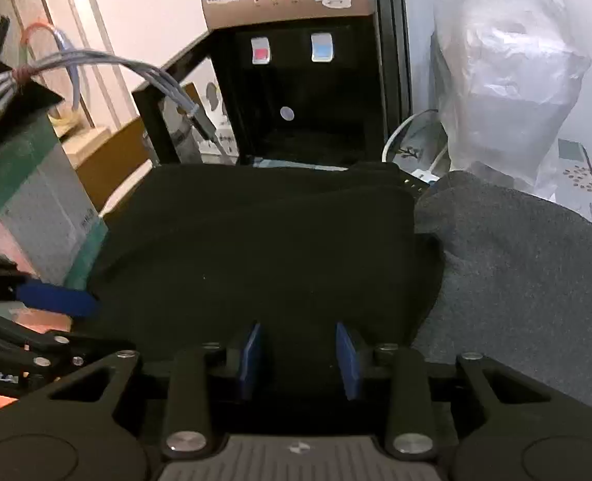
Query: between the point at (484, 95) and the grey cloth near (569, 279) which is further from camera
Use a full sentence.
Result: Of the pair the point at (484, 95) and the grey cloth near (569, 279), the one farther out is the point at (484, 95).
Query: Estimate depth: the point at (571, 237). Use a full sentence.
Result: The point at (571, 237) sits 6.2 inches from the camera.
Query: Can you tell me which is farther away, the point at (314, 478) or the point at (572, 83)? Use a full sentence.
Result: Given the point at (314, 478) and the point at (572, 83), the farther one from the lens is the point at (572, 83).
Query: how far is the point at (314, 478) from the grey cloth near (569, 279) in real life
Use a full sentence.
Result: A string stretched from the grey cloth near (569, 279) to the point at (314, 478) would measure 6.3 inches.
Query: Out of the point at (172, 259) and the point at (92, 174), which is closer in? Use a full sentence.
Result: In this photo, of the point at (172, 259) and the point at (92, 174), the one closer to the camera is the point at (172, 259).
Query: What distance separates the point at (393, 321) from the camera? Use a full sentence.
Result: The point at (393, 321) is at a depth of 5.7 inches.
